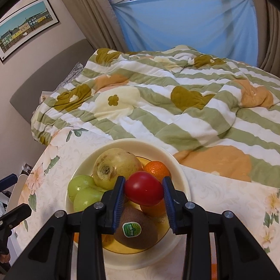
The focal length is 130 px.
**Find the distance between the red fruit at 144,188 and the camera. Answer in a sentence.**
In this image, the depth of the red fruit at 144,188 is roughly 9.7cm.

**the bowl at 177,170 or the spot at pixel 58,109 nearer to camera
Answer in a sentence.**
Of the bowl at 177,170 and the spot at pixel 58,109, the lower depth value goes to the bowl at 177,170.

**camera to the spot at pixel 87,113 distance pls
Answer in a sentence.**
The distance between the lens and the spot at pixel 87,113 is 71.1cm.

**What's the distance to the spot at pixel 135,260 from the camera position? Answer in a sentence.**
The distance between the lens and the spot at pixel 135,260 is 11.5cm.

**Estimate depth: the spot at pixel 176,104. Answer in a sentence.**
In this image, the depth of the spot at pixel 176,104 is roughly 52.7cm.

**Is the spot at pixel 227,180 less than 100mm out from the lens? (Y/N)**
N

